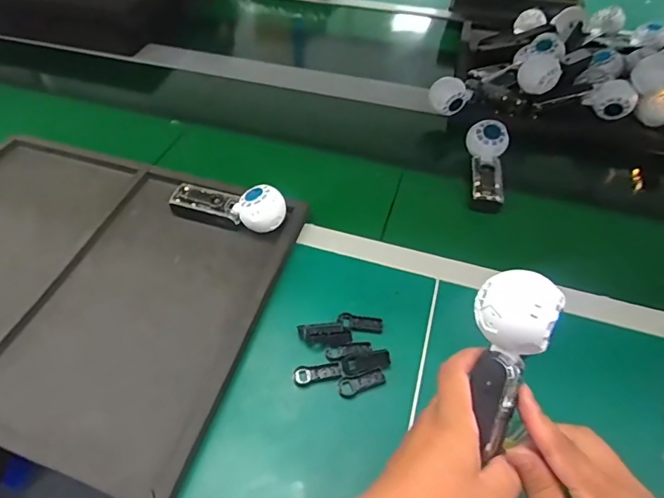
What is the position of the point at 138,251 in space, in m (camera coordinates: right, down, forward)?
(-0.272, 0.003, 0.613)

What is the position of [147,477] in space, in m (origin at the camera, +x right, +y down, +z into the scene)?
(-0.177, 0.218, 0.422)

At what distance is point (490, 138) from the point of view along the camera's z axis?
75.1 cm

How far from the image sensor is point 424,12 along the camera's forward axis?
1282 mm

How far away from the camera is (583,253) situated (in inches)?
29.52

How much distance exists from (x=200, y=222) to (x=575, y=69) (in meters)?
0.739

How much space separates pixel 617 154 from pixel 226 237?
727 millimetres

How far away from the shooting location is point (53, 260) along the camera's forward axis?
0.598 metres

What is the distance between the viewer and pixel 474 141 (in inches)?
29.84

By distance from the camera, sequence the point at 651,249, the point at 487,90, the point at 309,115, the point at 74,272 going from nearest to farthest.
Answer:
the point at 74,272 < the point at 651,249 < the point at 487,90 < the point at 309,115

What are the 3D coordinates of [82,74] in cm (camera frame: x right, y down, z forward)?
(-67.1, -46.8, 115.2)

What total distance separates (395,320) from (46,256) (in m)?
0.486

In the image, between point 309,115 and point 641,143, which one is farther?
point 309,115

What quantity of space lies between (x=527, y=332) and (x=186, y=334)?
0.371 m

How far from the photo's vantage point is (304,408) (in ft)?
1.630

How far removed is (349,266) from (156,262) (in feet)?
0.870

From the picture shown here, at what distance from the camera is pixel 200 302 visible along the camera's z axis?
56.9 cm

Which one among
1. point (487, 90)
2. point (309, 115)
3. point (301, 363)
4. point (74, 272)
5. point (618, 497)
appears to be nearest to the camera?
point (618, 497)

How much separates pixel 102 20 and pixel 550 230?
1.050m

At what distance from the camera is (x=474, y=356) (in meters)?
0.387

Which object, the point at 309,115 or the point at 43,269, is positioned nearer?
the point at 43,269

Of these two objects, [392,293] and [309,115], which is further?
[309,115]

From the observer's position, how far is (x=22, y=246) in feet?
2.007
